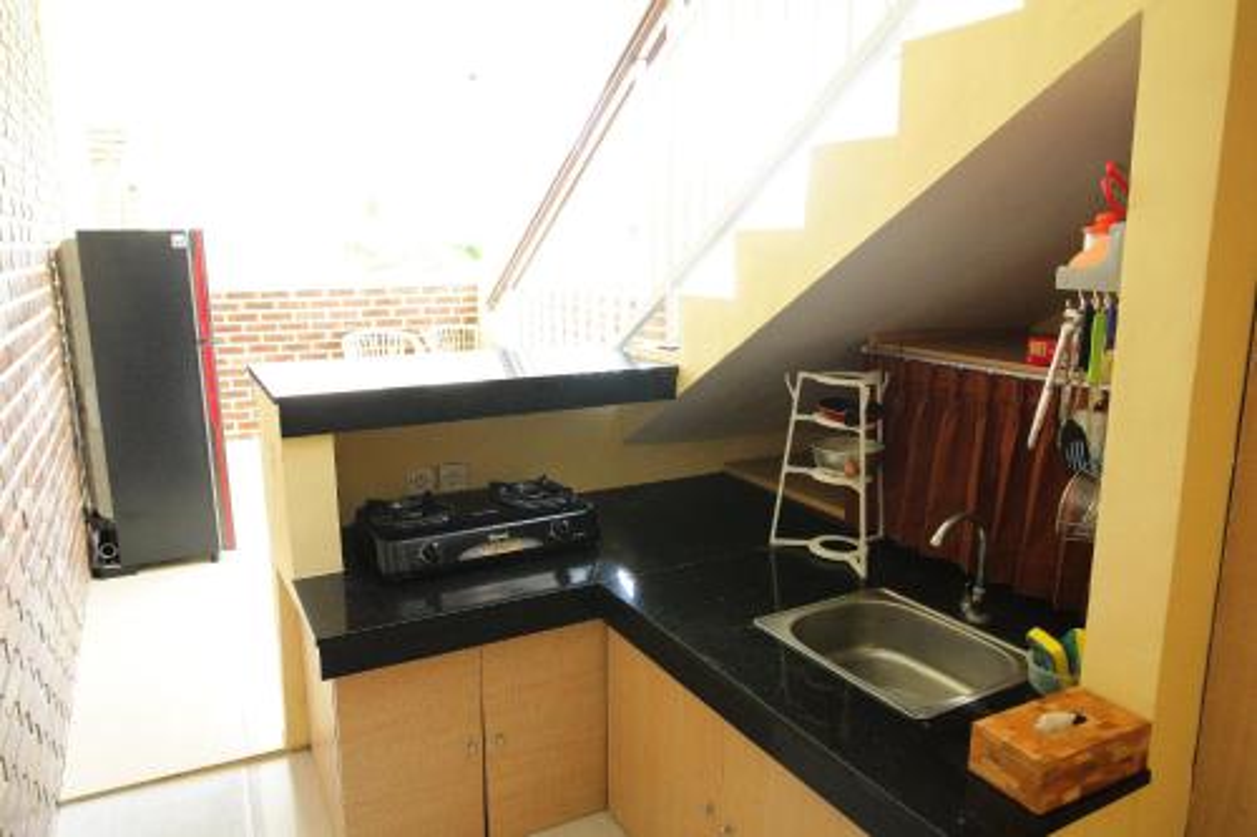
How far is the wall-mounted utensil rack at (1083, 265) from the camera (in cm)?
130.6
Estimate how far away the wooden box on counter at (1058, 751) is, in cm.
123.2
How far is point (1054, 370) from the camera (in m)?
1.453
